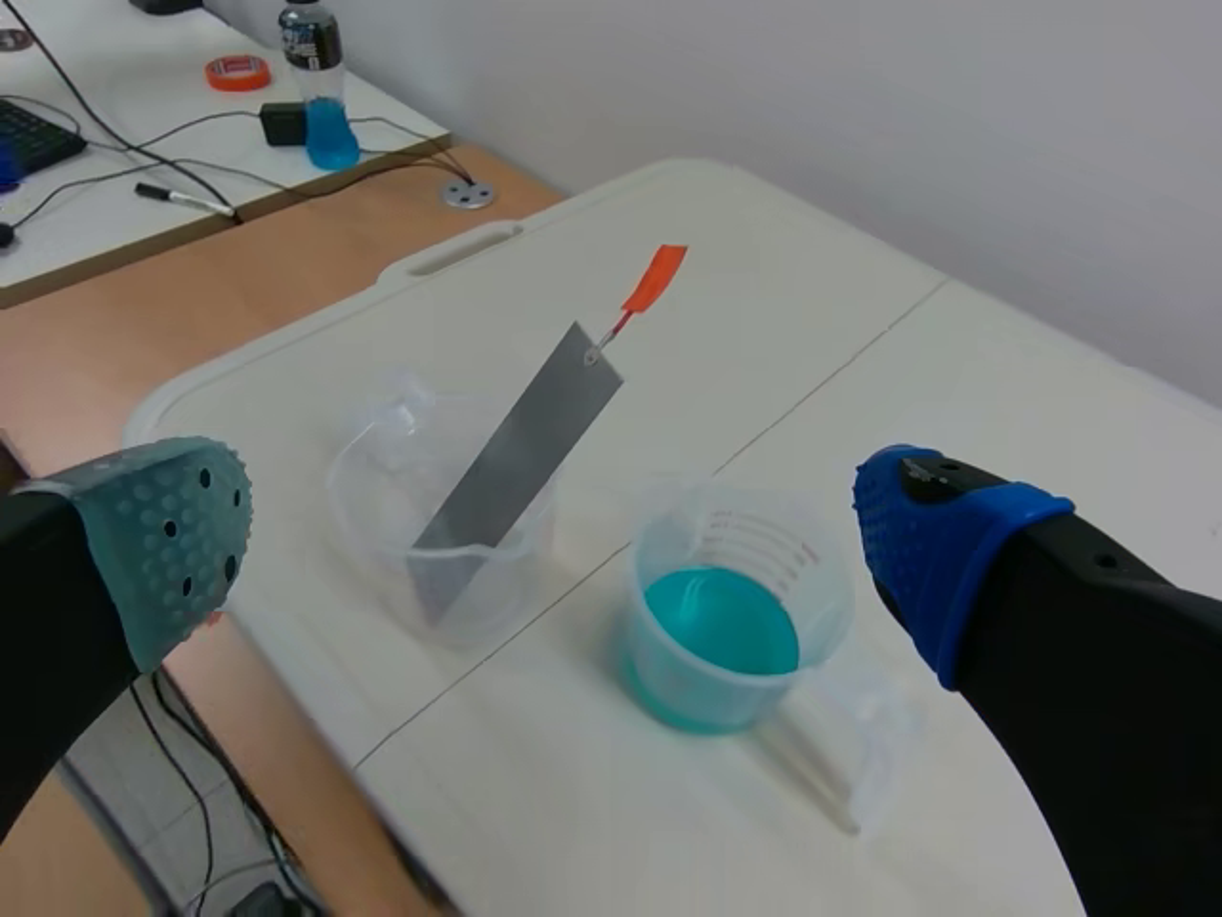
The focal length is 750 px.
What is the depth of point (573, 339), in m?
0.322
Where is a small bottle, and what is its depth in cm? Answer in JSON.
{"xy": [329, 117], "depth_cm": 98.2}
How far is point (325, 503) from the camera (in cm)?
40.2
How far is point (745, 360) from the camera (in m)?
0.514
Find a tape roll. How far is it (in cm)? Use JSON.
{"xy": [239, 71], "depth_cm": 115.7}
